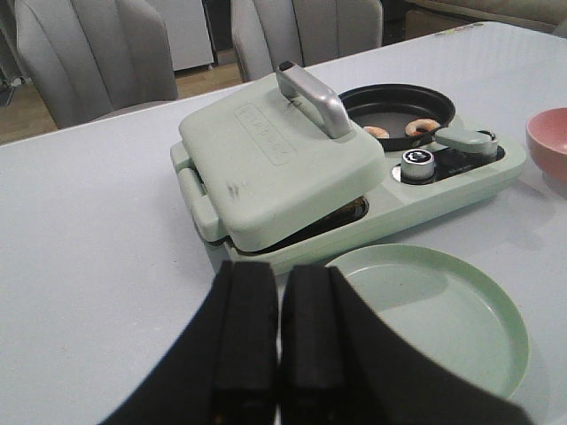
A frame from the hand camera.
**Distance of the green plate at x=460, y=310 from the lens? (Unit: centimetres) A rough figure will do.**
39 cm

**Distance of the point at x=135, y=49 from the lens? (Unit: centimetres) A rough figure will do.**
158 cm

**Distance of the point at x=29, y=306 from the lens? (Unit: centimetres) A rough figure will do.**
46 cm

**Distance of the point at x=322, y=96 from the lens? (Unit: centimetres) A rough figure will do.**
41 cm

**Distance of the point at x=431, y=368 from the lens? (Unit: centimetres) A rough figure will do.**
7 cm

